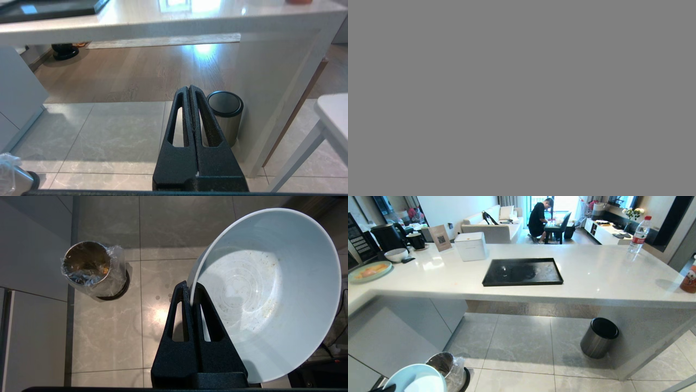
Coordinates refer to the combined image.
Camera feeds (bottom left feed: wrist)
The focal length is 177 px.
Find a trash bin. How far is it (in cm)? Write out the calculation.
Location: (87, 265)
Opposite edges: (93, 296), (95, 241)
Apparent span = √((95 - 93)² + (296 - 241)²) = 55 px
Actual span ≈ 23.8 cm
Depth = focal length · actual span / apparent span = 177 · 23.8 / 55 = 76.6 cm
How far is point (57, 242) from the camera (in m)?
0.80
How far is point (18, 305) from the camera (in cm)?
57.3
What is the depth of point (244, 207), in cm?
111.1
